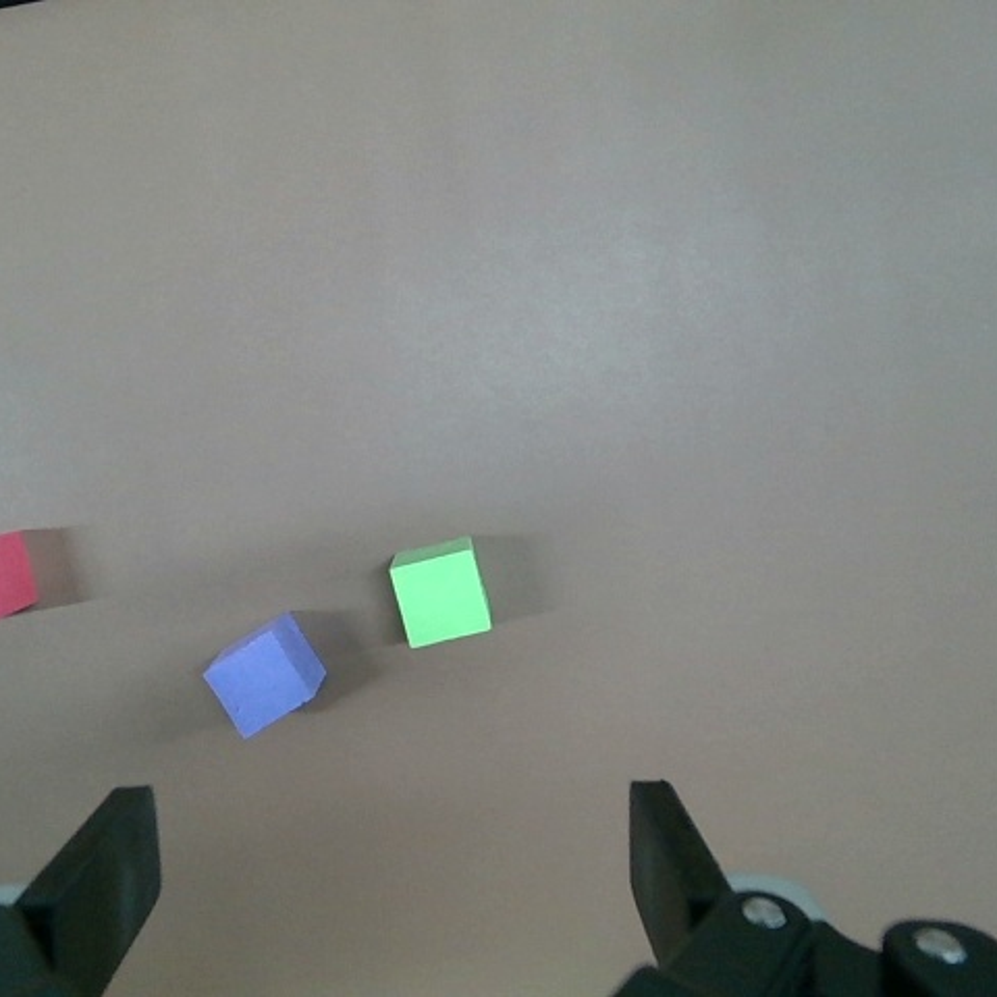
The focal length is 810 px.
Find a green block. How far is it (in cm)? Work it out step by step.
Location: (437, 580)
Edge pixels: (428, 547), (451, 638)
Apparent size = √((451 − 428)² + (638 − 547)²) = 94 px
True size ≈ 6.7 cm
Distance from the camera = focal length × true size ÷ apparent size = 810 × 6.7 ÷ 94 = 57.7 cm
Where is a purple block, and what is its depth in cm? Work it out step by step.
Location: (266, 676)
Edge pixels: (223, 701), (310, 648)
Apparent size = √((310 − 223)² + (701 − 648)²) = 102 px
True size ≈ 7.3 cm
Distance from the camera = focal length × true size ÷ apparent size = 810 × 7.3 ÷ 102 = 58.0 cm
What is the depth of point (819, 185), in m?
0.588
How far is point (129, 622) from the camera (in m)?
0.639
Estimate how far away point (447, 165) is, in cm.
59.2
